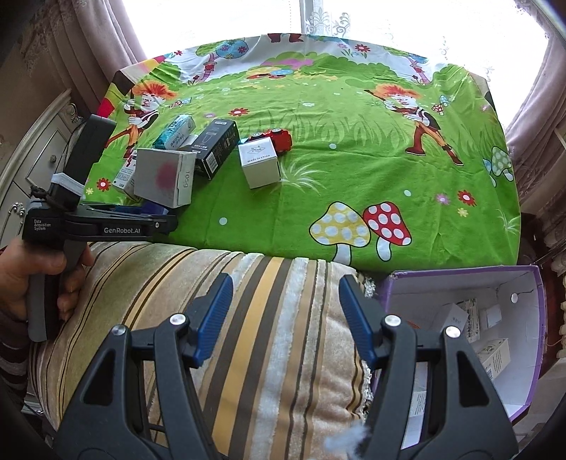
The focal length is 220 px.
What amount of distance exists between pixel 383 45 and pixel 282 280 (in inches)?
28.28

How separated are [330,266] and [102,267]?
22.5 centimetres

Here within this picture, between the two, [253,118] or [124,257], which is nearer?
[124,257]

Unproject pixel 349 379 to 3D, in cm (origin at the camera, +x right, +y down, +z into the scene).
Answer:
(4.1, 10.5, 11.1)

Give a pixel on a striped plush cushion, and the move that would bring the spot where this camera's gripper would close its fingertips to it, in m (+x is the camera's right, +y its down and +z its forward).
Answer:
[248,318], offset (-0.026, 0.027, -0.001)

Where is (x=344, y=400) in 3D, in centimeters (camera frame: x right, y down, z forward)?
(3.6, 11.3, 9.7)

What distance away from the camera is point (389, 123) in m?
0.317

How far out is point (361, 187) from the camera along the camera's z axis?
0.253 metres

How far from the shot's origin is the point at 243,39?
1.598ft

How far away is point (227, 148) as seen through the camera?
11.35 inches

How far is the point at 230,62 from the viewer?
49.8 centimetres

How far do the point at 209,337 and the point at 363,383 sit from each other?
11.9cm

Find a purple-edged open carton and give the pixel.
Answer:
(531, 318)

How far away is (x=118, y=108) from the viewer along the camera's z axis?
352 millimetres

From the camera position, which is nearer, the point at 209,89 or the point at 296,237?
the point at 296,237

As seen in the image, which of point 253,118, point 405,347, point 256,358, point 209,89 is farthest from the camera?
point 209,89

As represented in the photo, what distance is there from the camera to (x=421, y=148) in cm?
28.5

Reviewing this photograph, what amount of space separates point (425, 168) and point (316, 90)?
263mm

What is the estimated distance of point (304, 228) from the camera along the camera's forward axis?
233mm
